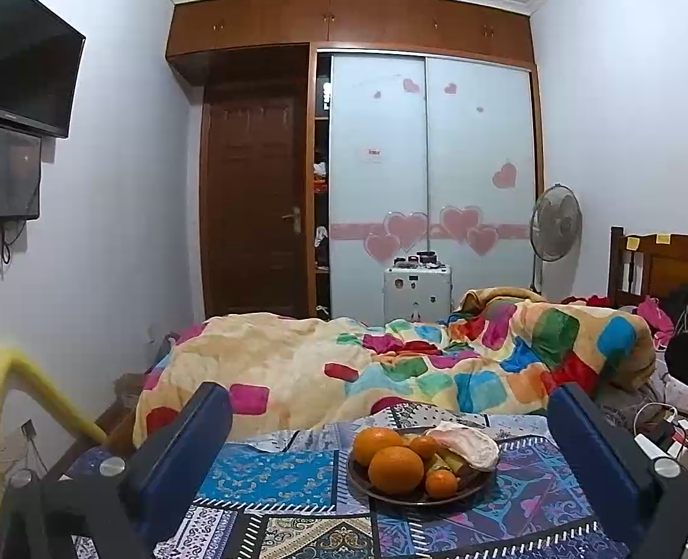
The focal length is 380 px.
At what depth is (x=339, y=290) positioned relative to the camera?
2.364 meters

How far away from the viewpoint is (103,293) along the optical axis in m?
1.617

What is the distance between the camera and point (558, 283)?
2165mm

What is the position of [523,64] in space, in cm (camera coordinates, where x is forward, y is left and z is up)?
(215.0, -120.7, 151.2)

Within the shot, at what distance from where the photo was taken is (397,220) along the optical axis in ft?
7.631

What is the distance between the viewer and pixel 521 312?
3.318ft

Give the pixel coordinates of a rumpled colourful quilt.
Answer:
[390,367]

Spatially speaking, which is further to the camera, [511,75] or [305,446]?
[511,75]

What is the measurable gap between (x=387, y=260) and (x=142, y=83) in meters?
1.901

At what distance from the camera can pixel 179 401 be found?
2.578ft

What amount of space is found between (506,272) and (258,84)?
235.2cm

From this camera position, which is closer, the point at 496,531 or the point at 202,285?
the point at 496,531

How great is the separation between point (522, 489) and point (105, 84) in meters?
2.157

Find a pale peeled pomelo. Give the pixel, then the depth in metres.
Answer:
[468,445], 0.422 metres

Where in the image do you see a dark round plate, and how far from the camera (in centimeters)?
(365,489), 40.6 centimeters

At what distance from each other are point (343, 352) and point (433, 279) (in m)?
1.083

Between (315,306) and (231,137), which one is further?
(231,137)

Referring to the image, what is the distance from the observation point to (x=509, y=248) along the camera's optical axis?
2.340 m

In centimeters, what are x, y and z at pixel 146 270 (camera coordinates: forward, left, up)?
(212.3, 121.5, 5.1)

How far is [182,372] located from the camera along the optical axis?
2.784ft
